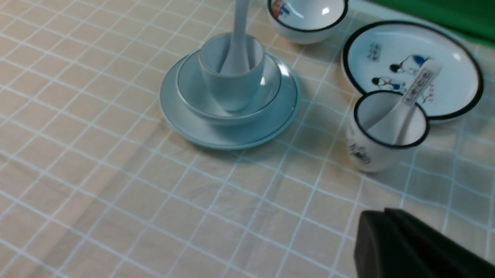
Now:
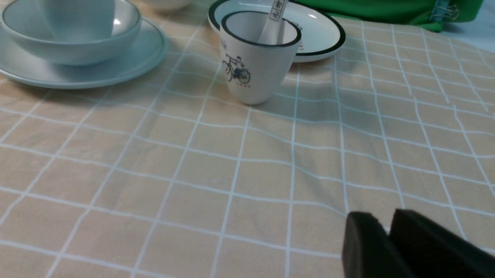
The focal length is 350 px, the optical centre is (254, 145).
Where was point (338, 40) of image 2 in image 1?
[473, 97]
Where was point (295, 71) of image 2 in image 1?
hidden
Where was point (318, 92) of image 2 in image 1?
[436, 162]
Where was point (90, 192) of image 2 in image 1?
[230, 250]
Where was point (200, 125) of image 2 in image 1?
[317, 191]
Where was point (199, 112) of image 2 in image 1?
[318, 176]
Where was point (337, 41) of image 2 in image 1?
[471, 99]
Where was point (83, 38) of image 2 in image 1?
[233, 103]
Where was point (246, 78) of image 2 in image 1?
[366, 161]
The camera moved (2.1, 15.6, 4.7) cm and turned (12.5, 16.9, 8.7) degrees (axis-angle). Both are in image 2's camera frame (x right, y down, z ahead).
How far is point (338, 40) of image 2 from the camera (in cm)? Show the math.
In image 1: (473, 97)
Lens distortion: small
Without the rotation = (473, 97) rotated by (-12.5, -16.9, -8.7) degrees = (344, 154)
Disparity in y = 154 − 40 = 114 px
Pixels from centre = 154 − 145 = 9 px
Depth = (focal length × move down − pixels from centre × move ahead) ÷ disparity = (350 × 15.6 − 9 × 4.7) ÷ 114 = (5460 − 42.3) ÷ 114 = 5417.7 ÷ 114 = 47.5 cm
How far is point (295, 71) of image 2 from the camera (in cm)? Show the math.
In image 1: hidden, so can't triangulate
Depth ≈ 43.9 cm
